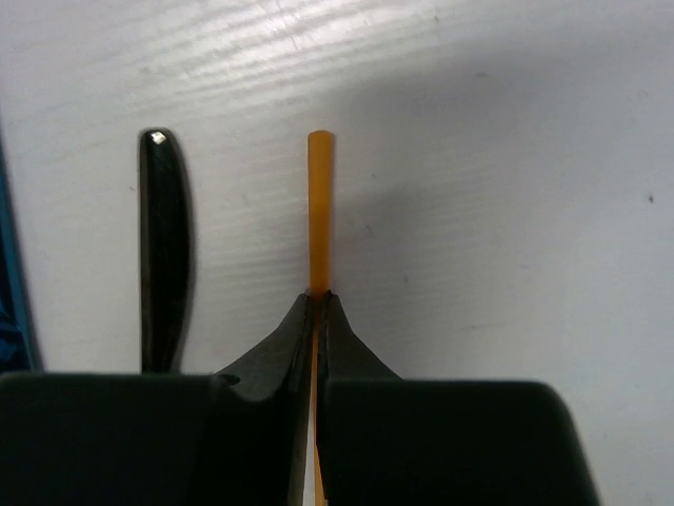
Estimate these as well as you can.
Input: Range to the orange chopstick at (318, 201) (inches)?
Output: That's 5.3 inches.
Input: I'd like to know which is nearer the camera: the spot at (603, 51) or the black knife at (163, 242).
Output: The closer one is the spot at (603, 51).
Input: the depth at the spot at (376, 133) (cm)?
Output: Roughly 12.6 centimetres.
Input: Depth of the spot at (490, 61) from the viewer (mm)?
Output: Its depth is about 118 millimetres.
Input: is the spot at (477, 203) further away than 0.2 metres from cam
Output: no
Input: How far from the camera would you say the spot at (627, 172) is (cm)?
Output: Depth: 12.8 centimetres.
